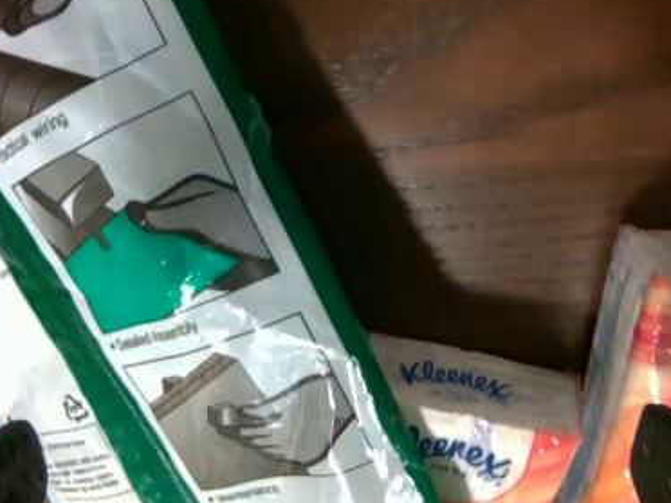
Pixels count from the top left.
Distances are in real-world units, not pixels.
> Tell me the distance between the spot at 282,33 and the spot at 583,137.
The distance is about 6.7 cm.
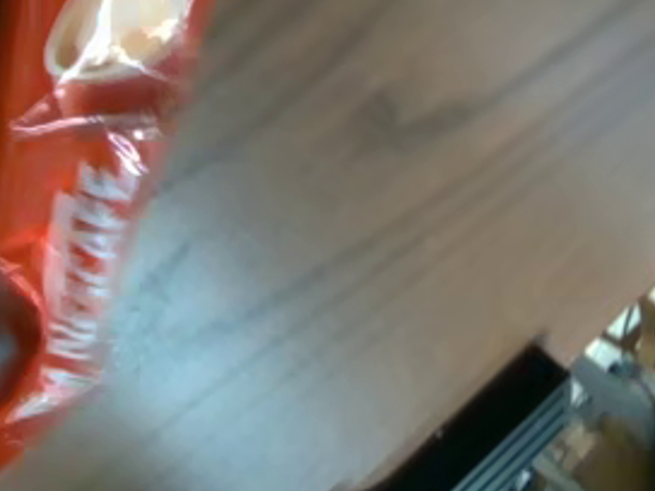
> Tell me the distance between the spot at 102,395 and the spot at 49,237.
The distance is about 7.8 cm.
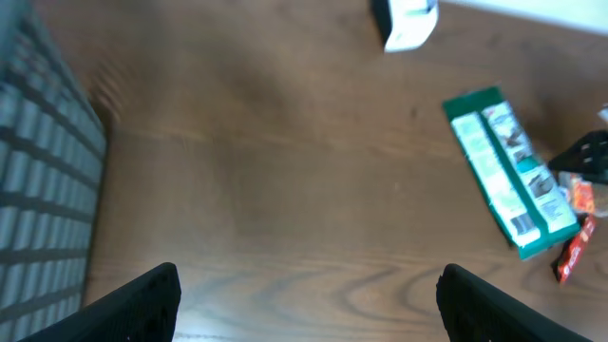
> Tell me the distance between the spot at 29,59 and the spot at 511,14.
The distance is about 83.4 cm.
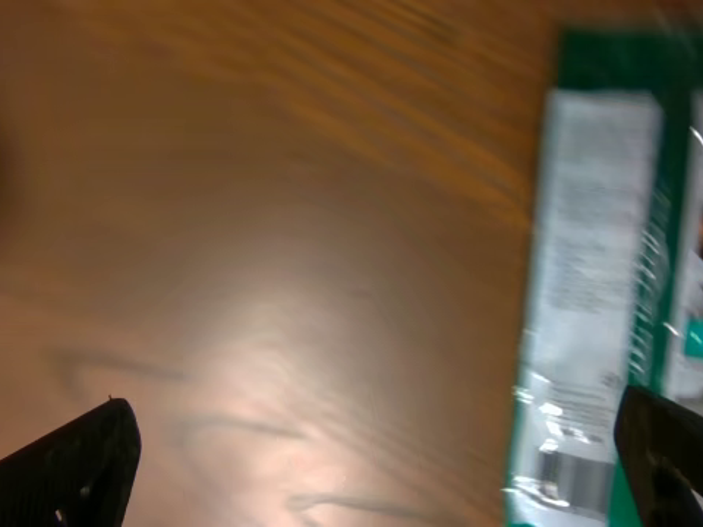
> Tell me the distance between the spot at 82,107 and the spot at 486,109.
The distance is about 25.9 cm.
